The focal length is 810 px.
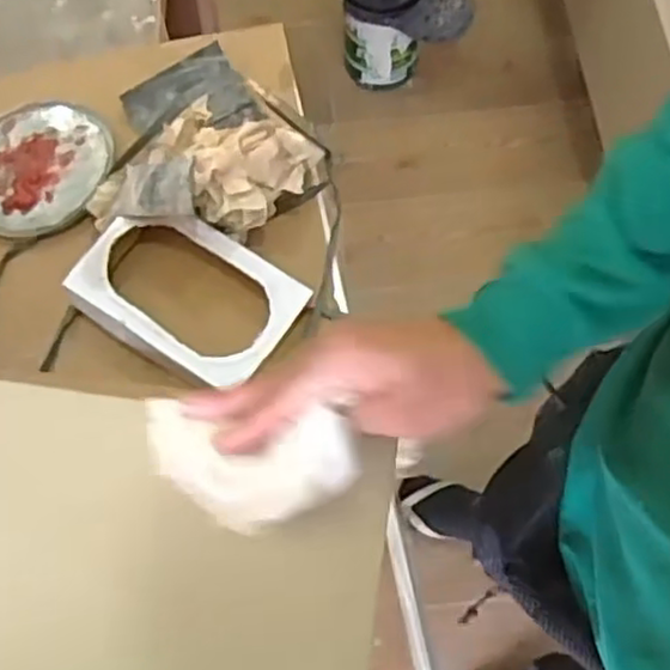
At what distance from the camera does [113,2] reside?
1052 mm

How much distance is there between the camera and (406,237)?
158.7 cm

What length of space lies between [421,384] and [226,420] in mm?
112

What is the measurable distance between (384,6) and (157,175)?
1000 mm

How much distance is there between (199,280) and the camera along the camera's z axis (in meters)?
0.73

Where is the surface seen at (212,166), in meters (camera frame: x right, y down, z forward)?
(-0.101, -0.137, 0.660)

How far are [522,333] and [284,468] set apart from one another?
0.14 metres

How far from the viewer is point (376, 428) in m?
0.43

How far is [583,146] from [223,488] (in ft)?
4.75

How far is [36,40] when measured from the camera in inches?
42.64

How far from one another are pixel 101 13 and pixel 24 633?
84.3 cm

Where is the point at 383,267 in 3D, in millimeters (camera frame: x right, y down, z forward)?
(91, -130, 1564)

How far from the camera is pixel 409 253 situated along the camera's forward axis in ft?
5.17

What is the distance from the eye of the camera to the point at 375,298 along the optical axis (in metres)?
1.53

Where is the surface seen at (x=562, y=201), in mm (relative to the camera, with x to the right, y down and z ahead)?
(447, -262, 1610)

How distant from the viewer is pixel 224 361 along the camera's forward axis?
0.67 m

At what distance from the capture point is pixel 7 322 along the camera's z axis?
0.74 metres
